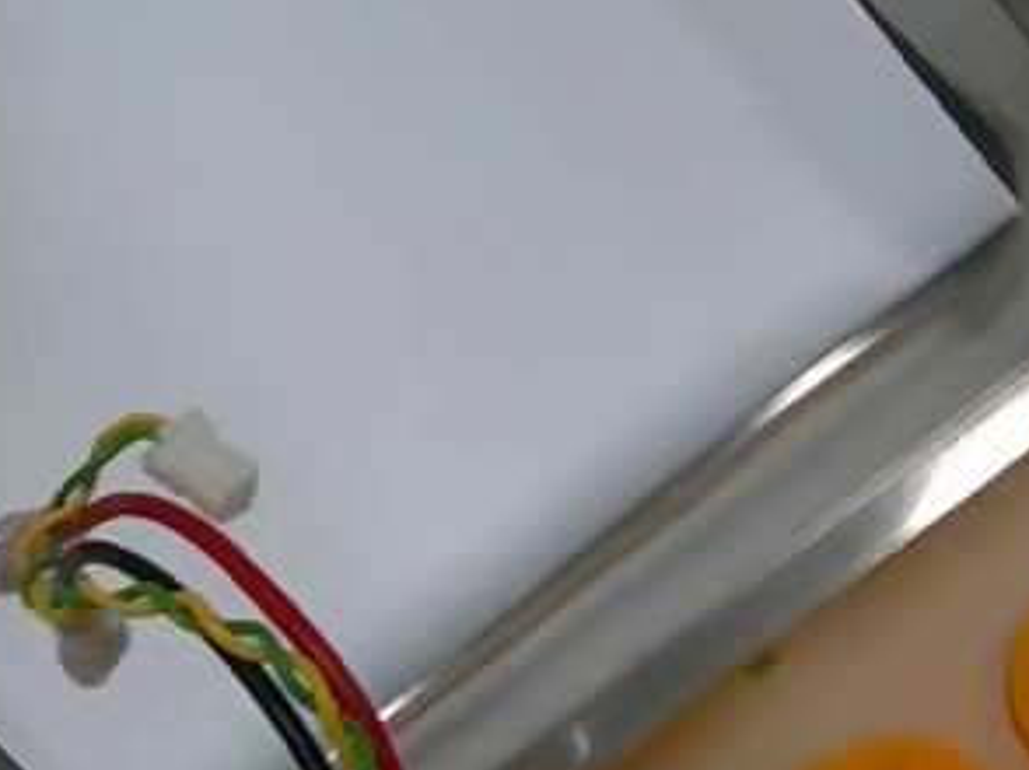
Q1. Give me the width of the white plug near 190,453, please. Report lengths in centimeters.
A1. 1.3 cm.

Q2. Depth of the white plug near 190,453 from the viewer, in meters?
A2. 0.255 m.

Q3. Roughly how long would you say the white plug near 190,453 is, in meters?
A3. 0.021 m.

